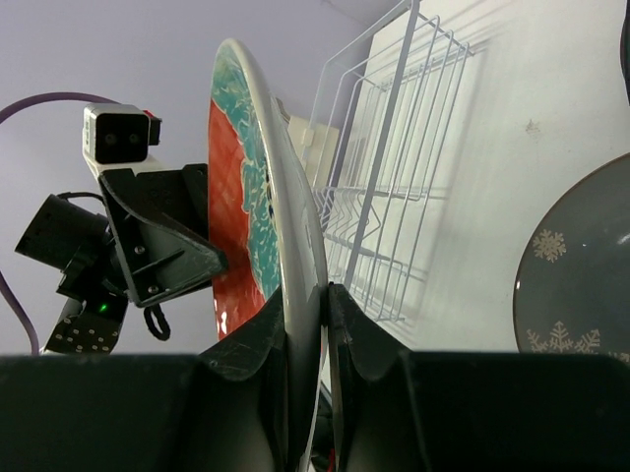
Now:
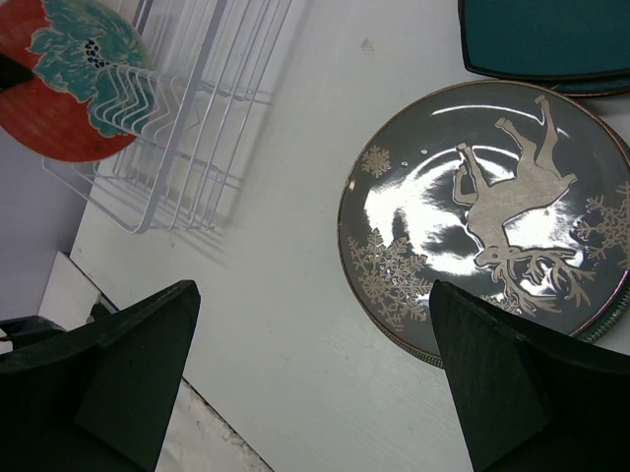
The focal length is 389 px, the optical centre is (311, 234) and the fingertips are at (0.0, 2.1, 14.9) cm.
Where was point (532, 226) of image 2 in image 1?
out of view
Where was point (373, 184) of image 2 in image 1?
[549, 270]
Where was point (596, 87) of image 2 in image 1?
out of view
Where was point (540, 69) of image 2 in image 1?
out of view
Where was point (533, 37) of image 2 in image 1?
out of view
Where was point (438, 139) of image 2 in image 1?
[622, 214]
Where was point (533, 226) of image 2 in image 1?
out of view
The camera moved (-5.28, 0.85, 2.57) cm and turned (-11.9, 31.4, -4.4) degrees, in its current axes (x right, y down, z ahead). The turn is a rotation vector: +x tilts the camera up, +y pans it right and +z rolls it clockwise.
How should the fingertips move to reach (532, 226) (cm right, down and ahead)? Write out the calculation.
Match in image 1: out of view, so can't triangulate
Estimated depth ≈ 27.0 cm
Right of the camera ≈ 15.5 cm
Down from the camera ≈ -0.6 cm
Offset = (right, down, depth) − fingertips = (15.5, -0.6, 27.0) − (0.0, 2.1, 14.9) = (15.5, -2.7, 12.1) cm
If I closed now, would that point be between the fingertips? no
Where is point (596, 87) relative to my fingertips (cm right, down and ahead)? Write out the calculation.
Match in image 1: out of view, so can't triangulate
Estimated depth ≈ 25.4 cm
Right of the camera ≈ 18.9 cm
Down from the camera ≈ -9.8 cm
Offset = (right, down, depth) − fingertips = (18.9, -9.8, 25.4) − (0.0, 2.1, 14.9) = (18.9, -11.9, 10.5) cm
If I closed now, would that point be between the fingertips? no
